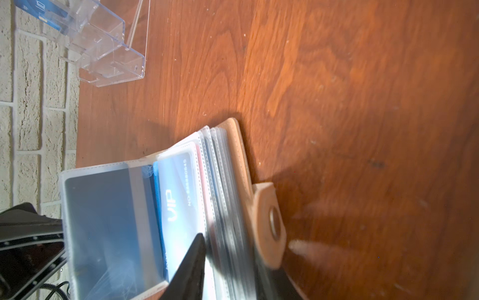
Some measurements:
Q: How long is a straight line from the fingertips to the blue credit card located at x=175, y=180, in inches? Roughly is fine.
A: About 2 inches.
